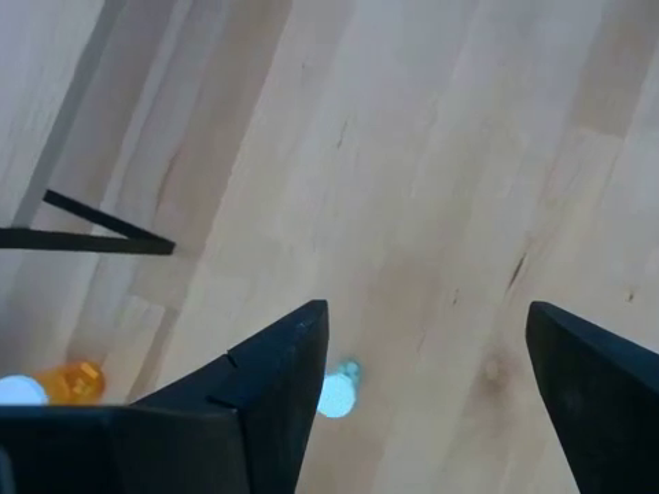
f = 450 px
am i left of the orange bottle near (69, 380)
no

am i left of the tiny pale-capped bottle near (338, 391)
no

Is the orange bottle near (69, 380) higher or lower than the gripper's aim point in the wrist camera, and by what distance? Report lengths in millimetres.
down: 151 millimetres

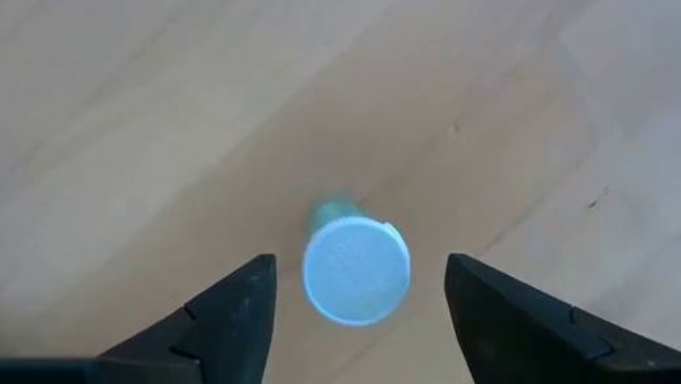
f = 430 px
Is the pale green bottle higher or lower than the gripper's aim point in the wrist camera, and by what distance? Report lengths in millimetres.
up: 5 millimetres

